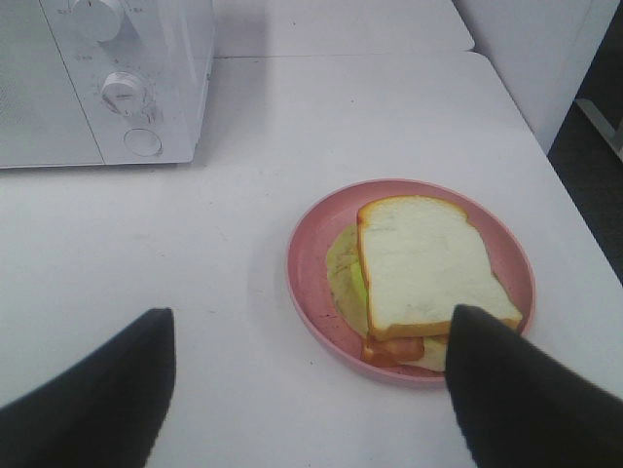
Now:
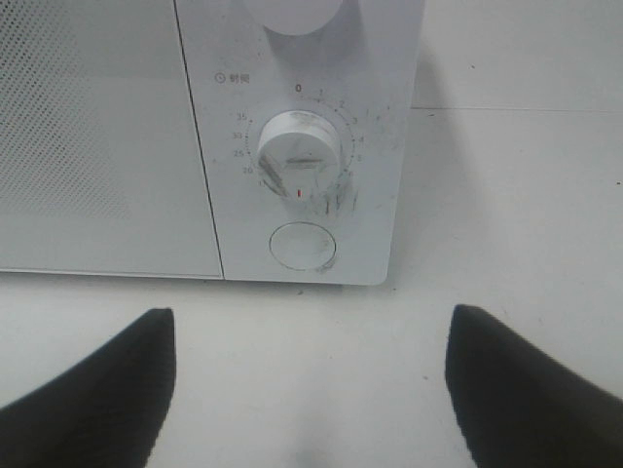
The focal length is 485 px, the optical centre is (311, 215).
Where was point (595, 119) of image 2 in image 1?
[360, 60]
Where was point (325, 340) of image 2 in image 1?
[162, 191]
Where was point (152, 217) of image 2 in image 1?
[57, 130]
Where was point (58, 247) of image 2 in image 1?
[8, 151]
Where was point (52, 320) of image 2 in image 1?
[10, 192]
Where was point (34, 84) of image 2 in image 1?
out of view
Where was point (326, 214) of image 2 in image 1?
[149, 123]
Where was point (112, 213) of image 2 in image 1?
[35, 129]
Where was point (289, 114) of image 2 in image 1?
[115, 73]
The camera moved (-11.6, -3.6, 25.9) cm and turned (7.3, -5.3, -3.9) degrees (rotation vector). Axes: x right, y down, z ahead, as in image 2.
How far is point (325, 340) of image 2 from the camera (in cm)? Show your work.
In image 1: (162, 191)
Lens distortion: small
Corrected for the turn = (162, 191) rotated by (-7.3, 5.3, 3.9) degrees = (210, 244)
Parallax in x = 210 - 325 = -115 px
Pixels from centre = 210 - 311 = -101 px
Depth = (focal length * move right - pixels from centre * move ahead) / parallax = (485 * (-11.6) - (-101) * 25.9) / (-115) = (-5626 - (-2615.9)) / (-115) = -3010.1 / (-115) = 26.2 cm
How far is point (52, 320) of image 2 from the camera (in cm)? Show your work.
In image 1: (10, 192)
Lens distortion: small
Corrected for the turn = (10, 192) rotated by (-7.3, 5.3, 3.9) degrees = (69, 236)
Parallax in y = 236 - 320 = -84 px
Pixels from centre = 236 - 215 = 21 px
Depth = (focal length * move down - pixels from centre * move ahead) / parallax = (485 * (-3.6) - 21 * 25.9) / (-84) = (-1746 - 543.9) / (-84) = -2289.9 / (-84) = 27.3 cm
